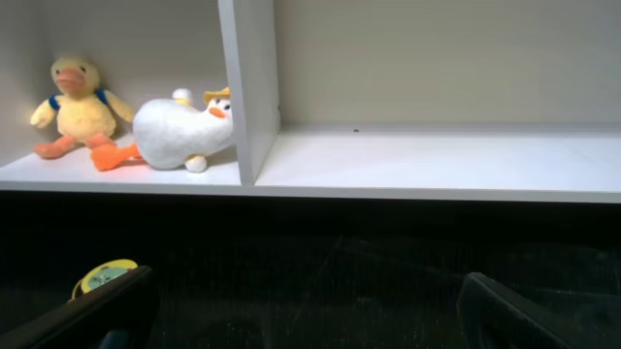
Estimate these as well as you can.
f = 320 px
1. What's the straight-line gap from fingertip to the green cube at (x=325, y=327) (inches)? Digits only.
green cube not visible
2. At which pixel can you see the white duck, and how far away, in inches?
(x=179, y=131), 13in
